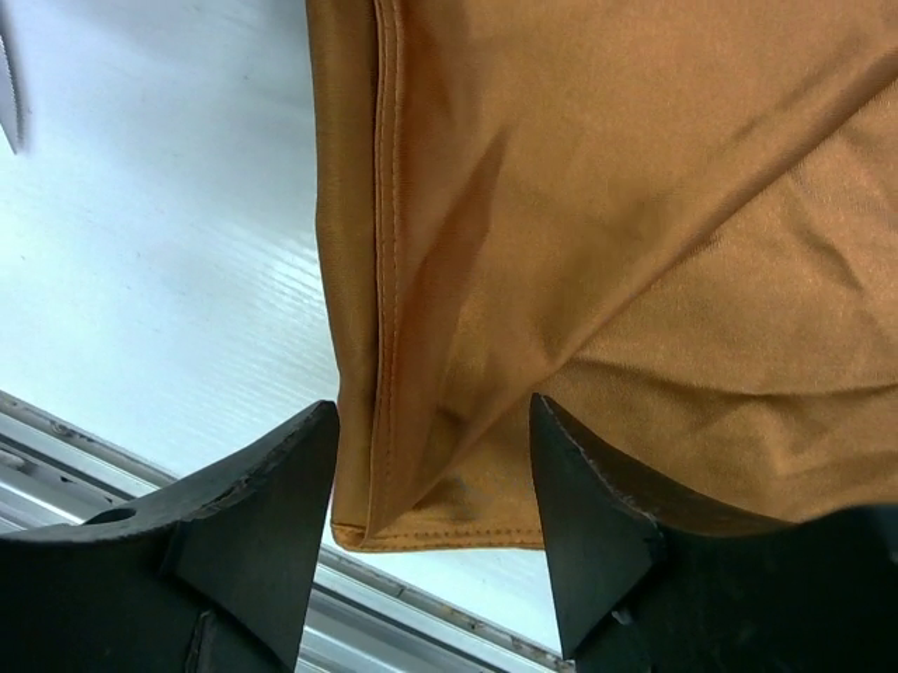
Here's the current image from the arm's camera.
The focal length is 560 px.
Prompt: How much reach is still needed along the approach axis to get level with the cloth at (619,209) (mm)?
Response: 59 mm in the pointing direction.

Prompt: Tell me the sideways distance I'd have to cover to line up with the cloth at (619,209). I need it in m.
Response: Something like 0.057 m to the right.

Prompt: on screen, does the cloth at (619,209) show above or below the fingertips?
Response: In the 2D image, the cloth at (619,209) is above the fingertips.

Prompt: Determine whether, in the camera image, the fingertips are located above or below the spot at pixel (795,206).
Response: The fingertips appear below the spot at pixel (795,206) in the camera image.

